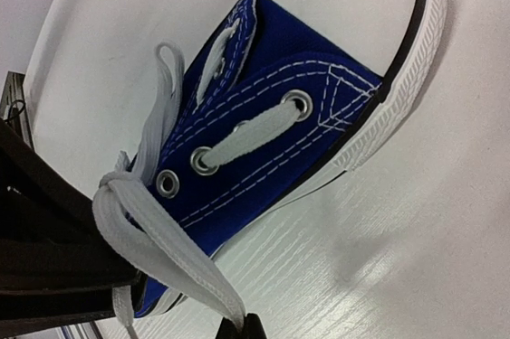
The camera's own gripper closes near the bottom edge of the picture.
**Question:** For the shoe, give the up-or-down offset from the gripper's boresight in the wrist image. Report lengths in cm.
**Answer:** up: 7.4 centimetres

**Question:** How far must the jaws travel forward to reach the level of the shoe in cm?
**Answer:** 2.8 centimetres

